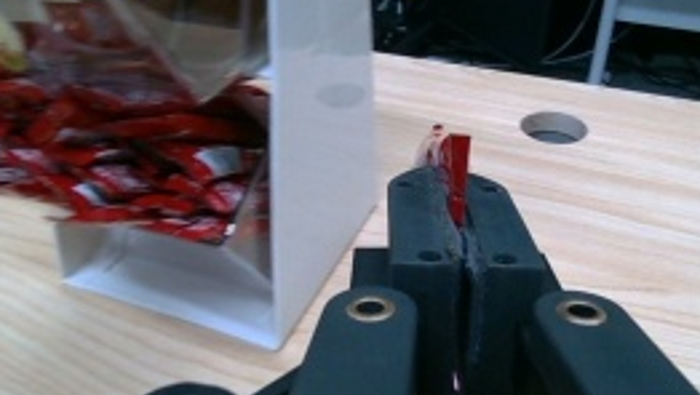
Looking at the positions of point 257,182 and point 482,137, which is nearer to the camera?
point 257,182

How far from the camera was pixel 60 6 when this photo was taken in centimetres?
19.6

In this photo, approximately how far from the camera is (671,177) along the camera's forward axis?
14.46 inches

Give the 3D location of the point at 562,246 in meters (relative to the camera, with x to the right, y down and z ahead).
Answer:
(0.121, 0.028, 0.322)

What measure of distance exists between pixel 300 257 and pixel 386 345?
0.215m

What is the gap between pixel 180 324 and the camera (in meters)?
0.299

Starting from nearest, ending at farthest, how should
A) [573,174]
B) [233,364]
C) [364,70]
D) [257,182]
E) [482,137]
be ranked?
[257,182]
[233,364]
[364,70]
[573,174]
[482,137]

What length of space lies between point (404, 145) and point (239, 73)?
0.219 m

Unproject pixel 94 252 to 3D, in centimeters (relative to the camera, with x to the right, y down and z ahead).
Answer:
(-14.4, 3.1, 34.1)

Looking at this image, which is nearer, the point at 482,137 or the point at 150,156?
the point at 150,156

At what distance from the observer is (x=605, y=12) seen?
1599 mm

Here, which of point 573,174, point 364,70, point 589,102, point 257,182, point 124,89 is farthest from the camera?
point 589,102

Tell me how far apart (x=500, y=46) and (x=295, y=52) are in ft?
5.178

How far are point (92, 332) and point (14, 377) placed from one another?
0.121 ft

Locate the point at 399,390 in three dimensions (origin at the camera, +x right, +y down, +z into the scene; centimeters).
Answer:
(0.5, 2.0, 5.8)

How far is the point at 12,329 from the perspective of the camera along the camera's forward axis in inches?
12.03

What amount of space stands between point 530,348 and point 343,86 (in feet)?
0.737

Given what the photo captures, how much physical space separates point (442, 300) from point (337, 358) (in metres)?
0.021

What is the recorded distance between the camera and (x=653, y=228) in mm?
329

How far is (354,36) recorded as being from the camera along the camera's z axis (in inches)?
11.22

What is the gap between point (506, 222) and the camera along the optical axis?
3.47 inches

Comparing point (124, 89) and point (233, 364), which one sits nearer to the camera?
point (124, 89)

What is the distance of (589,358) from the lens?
6.2 centimetres
